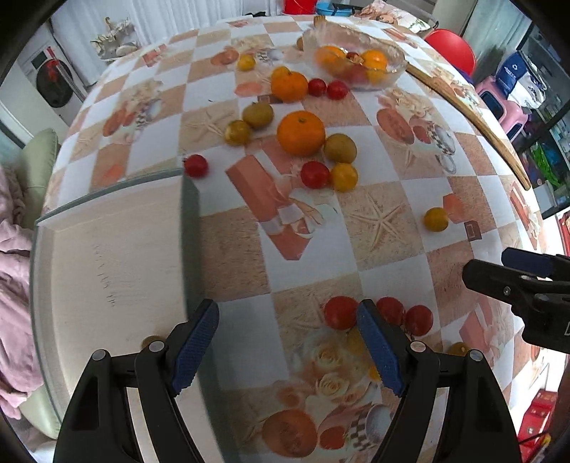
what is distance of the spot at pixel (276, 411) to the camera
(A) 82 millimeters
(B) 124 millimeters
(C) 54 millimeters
B
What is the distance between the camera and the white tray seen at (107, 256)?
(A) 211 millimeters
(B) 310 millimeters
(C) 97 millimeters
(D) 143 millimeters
D
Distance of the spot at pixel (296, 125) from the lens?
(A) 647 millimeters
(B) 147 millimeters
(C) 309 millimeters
B
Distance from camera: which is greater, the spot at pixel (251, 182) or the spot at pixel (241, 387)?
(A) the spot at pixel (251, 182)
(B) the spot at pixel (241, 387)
A
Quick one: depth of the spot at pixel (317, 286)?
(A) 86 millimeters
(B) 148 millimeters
B
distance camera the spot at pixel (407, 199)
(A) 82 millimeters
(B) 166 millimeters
B
